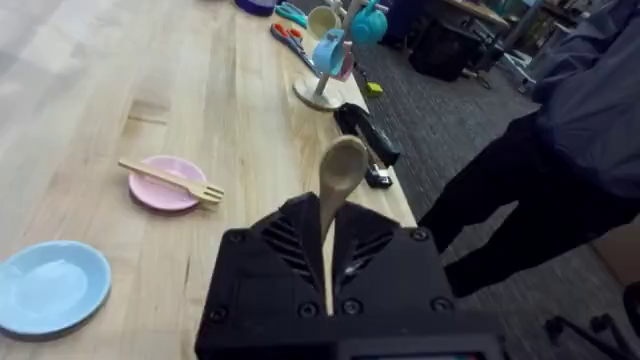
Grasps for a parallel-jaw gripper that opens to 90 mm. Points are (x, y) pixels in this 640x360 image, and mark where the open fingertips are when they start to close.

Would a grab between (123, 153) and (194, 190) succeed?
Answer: No

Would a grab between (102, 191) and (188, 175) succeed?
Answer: No

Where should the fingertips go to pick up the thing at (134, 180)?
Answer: [[126, 197], [207, 179]]

